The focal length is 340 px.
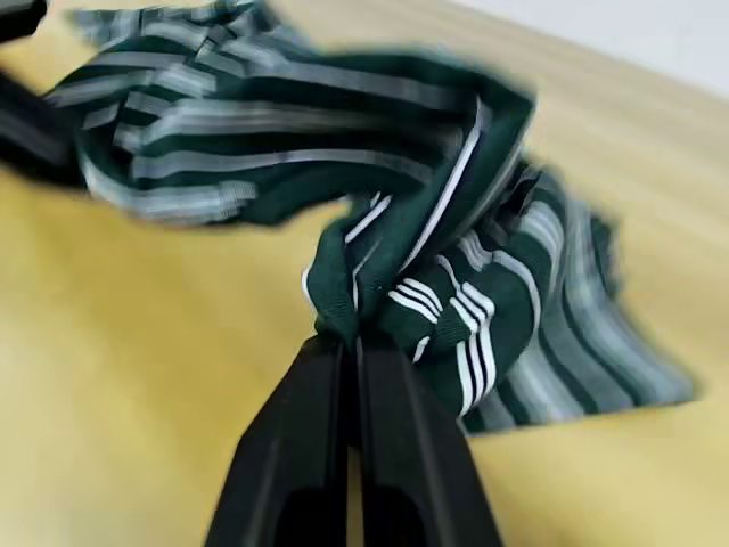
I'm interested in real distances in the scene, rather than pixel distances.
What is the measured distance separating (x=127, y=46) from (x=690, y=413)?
15.08 inches

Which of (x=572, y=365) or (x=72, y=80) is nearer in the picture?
(x=572, y=365)

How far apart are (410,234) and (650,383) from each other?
0.105 metres

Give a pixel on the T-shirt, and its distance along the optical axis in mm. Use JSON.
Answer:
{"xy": [376, 285], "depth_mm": 104}

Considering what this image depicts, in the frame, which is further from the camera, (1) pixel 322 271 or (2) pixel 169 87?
(2) pixel 169 87

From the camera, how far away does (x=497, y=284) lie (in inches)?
4.90

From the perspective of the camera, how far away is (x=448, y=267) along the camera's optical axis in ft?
0.424

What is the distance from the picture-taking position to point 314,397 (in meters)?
0.065

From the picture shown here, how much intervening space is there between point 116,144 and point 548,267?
0.206m

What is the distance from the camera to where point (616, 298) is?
5.90 inches

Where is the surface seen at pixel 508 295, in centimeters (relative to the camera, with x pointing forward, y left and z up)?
(12.3, -5.1, -0.1)

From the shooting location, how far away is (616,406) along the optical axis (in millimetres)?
122

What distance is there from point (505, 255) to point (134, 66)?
10.36 inches

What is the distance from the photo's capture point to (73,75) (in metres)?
0.213

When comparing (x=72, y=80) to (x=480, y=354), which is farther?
(x=72, y=80)

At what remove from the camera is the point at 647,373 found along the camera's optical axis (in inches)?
5.13

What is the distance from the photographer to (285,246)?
0.140 meters

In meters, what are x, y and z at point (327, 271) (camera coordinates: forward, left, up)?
(0.107, 0.012, 0.007)
